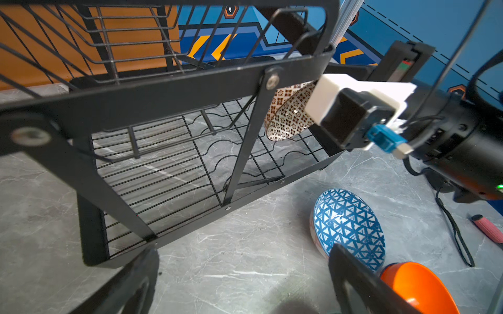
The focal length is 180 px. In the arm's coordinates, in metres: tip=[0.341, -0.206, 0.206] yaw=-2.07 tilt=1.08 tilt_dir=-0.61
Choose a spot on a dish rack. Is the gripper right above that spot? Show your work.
Dish rack: pixel (135, 100)
Spot straight below the gripper: (215, 273)
Gap right in the image ≈ -0.054 m
Gap up in the image ≈ 0.042 m
Image right, in the arm's axes = (cos(yaw), sin(yaw)) = (cos(-2.07), sin(-2.07)) = (-0.479, -0.878)
Image up, in the arm's axes = (-sin(yaw), cos(yaw)) = (0.878, -0.479)
Move = gap right * image right + gap up * image up = -0.054 * (-0.479, -0.878) + 0.042 * (0.878, -0.479) = (0.063, 0.027) m
Goal = tip + move = (0.341, -0.206) + (0.063, 0.027) = (0.404, -0.179) m
Length of the move = sqrt(0.063^2 + 0.027^2) = 0.069 m
Lined up (within 0.02 m)? 0.069 >= 0.02, so no
